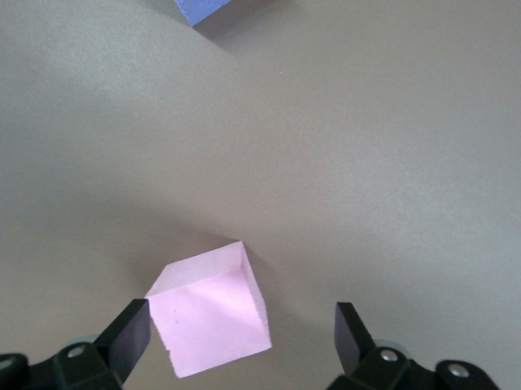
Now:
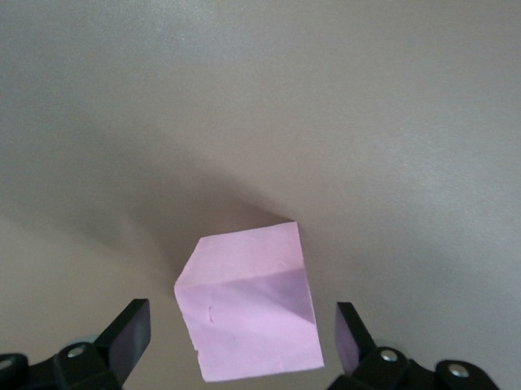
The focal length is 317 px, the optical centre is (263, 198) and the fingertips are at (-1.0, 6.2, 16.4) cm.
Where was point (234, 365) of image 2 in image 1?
[200, 358]
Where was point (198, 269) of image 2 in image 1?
[163, 284]
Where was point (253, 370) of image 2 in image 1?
[216, 360]
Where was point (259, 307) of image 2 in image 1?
[214, 305]
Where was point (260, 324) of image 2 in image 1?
[216, 319]
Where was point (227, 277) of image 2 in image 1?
[186, 284]
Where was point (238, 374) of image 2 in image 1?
[204, 365]
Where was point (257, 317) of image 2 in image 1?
[213, 313]
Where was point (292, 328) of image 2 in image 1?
[241, 319]
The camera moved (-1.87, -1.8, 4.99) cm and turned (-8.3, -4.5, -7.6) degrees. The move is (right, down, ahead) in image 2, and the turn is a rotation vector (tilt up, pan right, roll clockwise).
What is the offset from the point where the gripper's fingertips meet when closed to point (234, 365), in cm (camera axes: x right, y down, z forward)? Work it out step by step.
Same point in image 1: (200, 358)
Lens distortion: small
Without the rotation = (200, 358) rotated by (8.3, 4.5, 7.6) degrees = (212, 295)
Parallax in y = 295 - 365 = -70 px
Pixels from centre = 295 - 198 = 97 px
Depth = (focal length · move down - pixels from centre · move ahead) / parallax = (317 · (-1.8) - 97 · 4.99) / (-70) = (-570.6 - 484.03) / (-70) = -1054.63 / (-70) = 15.1 cm
Right of the camera = (x - centre x) · depth / focal length = (234 - 263) · 15.1 / 317 = -1.4 cm
Down from the camera = (y - centre y) · depth / focal length = (365 - 198) · 15.1 / 317 = 8.0 cm
Offset = (right, down, depth) - fingertips = (-1.4, 8.0, 15.1) - (-1.0, 6.2, 16.4) = (-0.4, 1.8, -1.3) cm
Between the fingers? maybe
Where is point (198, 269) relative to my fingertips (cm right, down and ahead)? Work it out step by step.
Same point in image 1: (163, 284)
Lens distortion: small
Without the rotation = (163, 284) rotated by (8.3, 4.5, 7.6) degrees = (185, 223)
Parallax in y = 223 - 269 = -46 px
Pixels from centre = 223 - 198 = 25 px
Depth = (focal length · move down - pixels from centre · move ahead) / parallax = (317 · (-1.8) - 25 · 4.99) / (-46) = (-570.6 - 124.75) / (-46) = -695.35 / (-46) = 15.1 cm
Right of the camera = (x - centre x) · depth / focal length = (198 - 263) · 15.1 / 317 = -3.1 cm
Down from the camera = (y - centre y) · depth / focal length = (269 - 198) · 15.1 / 317 = 3.4 cm
Offset = (right, down, depth) - fingertips = (-3.1, 3.4, 15.1) - (-1.0, 6.2, 16.4) = (-2.1, -2.8, -1.3) cm
Between the fingers? no
